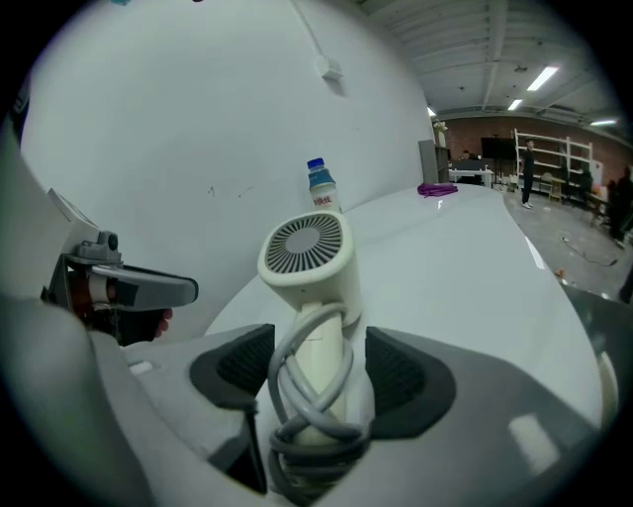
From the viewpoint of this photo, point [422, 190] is 50.5 cm away.
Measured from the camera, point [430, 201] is 43.4 cm away.
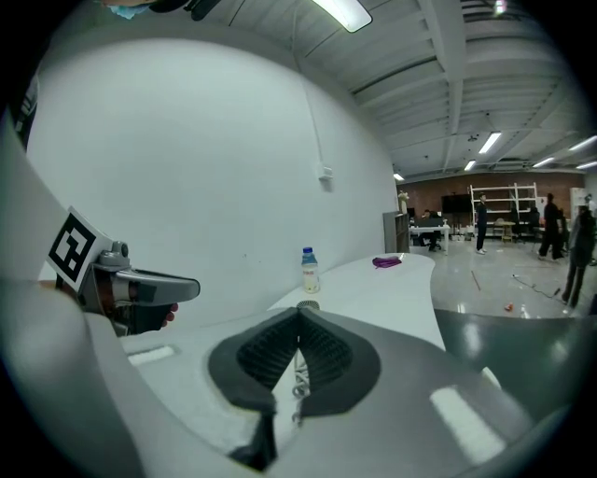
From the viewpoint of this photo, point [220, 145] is 43.9 cm away.
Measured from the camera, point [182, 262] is 37.3 cm away.
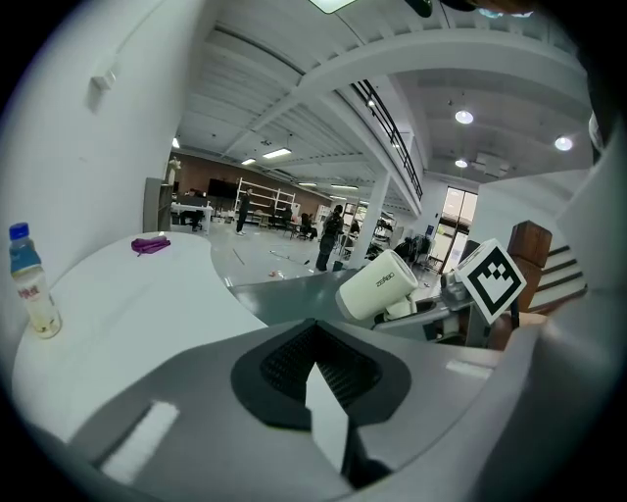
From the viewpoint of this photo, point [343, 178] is 495.2 cm away.
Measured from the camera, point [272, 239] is 491.7 cm away.
